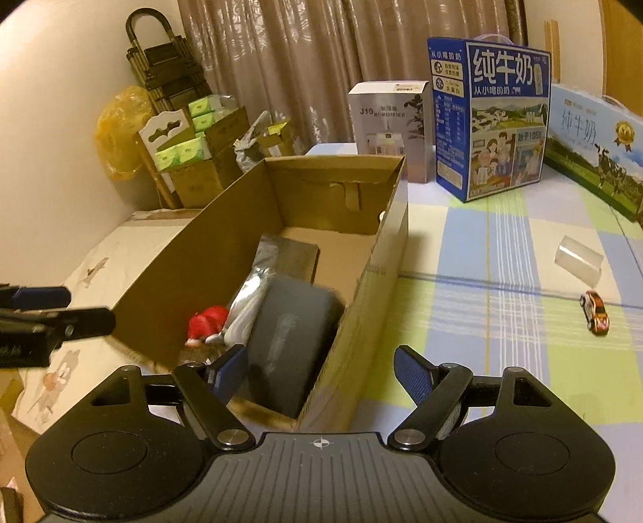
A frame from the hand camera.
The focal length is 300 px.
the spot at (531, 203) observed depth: 43.5 cm
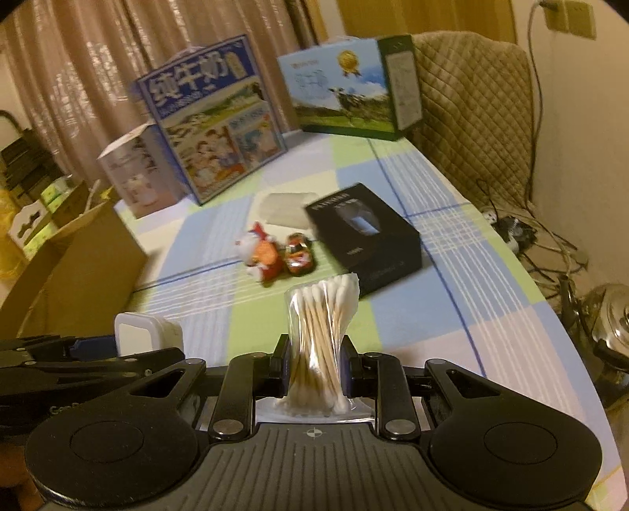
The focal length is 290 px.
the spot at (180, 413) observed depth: 6.1 cm
